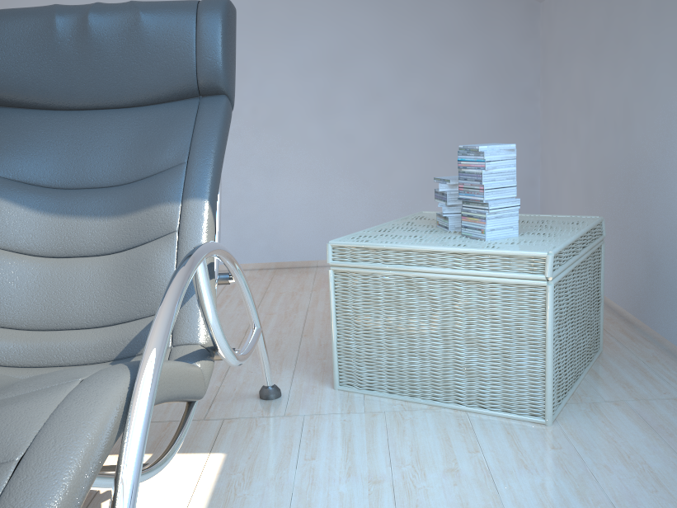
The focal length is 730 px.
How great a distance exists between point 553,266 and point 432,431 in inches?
23.3

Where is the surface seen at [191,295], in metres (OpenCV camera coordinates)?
(-0.34, 0.10, 1.70)

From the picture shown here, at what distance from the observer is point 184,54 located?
1.98 meters

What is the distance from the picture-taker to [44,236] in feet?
6.01

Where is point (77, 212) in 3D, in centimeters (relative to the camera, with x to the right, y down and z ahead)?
(-66, -10, 186)

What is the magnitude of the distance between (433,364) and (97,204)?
1096mm

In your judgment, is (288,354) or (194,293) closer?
(194,293)

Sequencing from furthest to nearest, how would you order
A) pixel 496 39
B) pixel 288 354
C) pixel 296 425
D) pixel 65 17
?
1. pixel 496 39
2. pixel 288 354
3. pixel 296 425
4. pixel 65 17

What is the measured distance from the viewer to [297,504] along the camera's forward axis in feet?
5.75

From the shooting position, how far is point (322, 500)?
1761 millimetres

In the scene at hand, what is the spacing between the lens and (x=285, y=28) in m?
4.29

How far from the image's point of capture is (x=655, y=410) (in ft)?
7.12

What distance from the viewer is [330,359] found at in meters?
2.78

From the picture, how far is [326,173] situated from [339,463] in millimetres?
2700

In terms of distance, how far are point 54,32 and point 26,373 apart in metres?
0.94

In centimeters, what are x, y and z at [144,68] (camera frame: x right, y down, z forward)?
(-52, -50, 200)

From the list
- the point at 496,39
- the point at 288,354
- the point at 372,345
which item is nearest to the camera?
the point at 372,345

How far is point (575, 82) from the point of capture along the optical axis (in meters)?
3.64

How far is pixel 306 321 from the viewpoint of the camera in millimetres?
3337

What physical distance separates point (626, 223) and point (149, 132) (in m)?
2.03

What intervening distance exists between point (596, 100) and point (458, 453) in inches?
80.6

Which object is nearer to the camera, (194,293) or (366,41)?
(194,293)

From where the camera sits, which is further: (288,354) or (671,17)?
(288,354)
